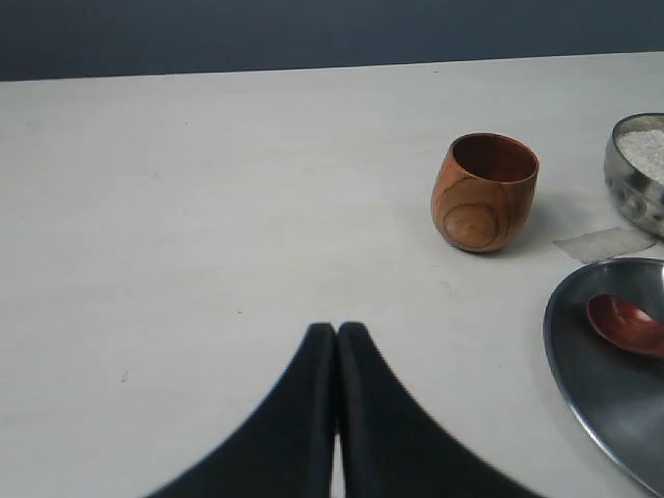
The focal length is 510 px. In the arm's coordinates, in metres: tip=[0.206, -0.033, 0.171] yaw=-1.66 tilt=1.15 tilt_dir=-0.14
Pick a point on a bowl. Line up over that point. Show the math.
Bowl: pixel (630, 192)
Going straight down, the gripper lands: below the image
Offset right in the image ≈ 0.255 m
Offset up in the image ≈ 0.251 m
Image right, in the arm's axes = (cos(yaw), sin(yaw)) = (cos(-1.66), sin(-1.66)) = (-0.089, -0.996)
Image up, in the arm's axes = (-sin(yaw), cos(yaw)) = (0.996, -0.089)
Move = offset right × image right + offset up × image up = 0.255 × (-0.089, -0.996) + 0.251 × (0.996, -0.089) = (0.227, -0.276) m
New position = tip + move = (0.206, -0.033) + (0.227, -0.276) = (0.433, -0.309) m
Distance to move = √(0.227² + (-0.276)²) = 0.357 m
Lined up before moving (within 0.02 m)? 0.357 ≥ 0.02, so no
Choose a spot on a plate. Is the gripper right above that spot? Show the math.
Plate: pixel (586, 363)
Going straight down, the gripper lands: below the image
Offset right in the image ≈ 0.186 m
Offset up in the image ≈ 0.115 m
Image right, in the arm's axes = (cos(yaw), sin(yaw)) = (cos(-1.66), sin(-1.66)) = (-0.089, -0.996)
Image up, in the arm's axes = (-sin(yaw), cos(yaw)) = (0.996, -0.089)
Move = offset right × image right + offset up × image up = 0.186 × (-0.089, -0.996) + 0.115 × (0.996, -0.089) = (0.098, -0.195) m
New position = tip + move = (0.206, -0.033) + (0.098, -0.195) = (0.304, -0.228) m
Distance to move = √(0.098² + (-0.195)²) = 0.218 m
Lined up (within 0.02 m)? 0.218 ≥ 0.02, so no
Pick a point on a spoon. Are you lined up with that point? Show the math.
Spoon: pixel (626, 325)
Going straight down, the gripper lands: below the image
Offset right in the image ≈ 0.220 m
Offset up in the image ≈ 0.142 m
Image right, in the arm's axes = (cos(yaw), sin(yaw)) = (cos(-1.66), sin(-1.66)) = (-0.089, -0.996)
Image up, in the arm's axes = (-sin(yaw), cos(yaw)) = (0.996, -0.089)
Move = offset right × image right + offset up × image up = 0.220 × (-0.089, -0.996) + 0.142 × (0.996, -0.089) = (0.122, -0.232) m
New position = tip + move = (0.206, -0.033) + (0.122, -0.232) = (0.328, -0.265) m
Distance to move = √(0.122² + (-0.232)²) = 0.262 m
Lined up (within 0.02 m)? 0.262 ≥ 0.02, so no
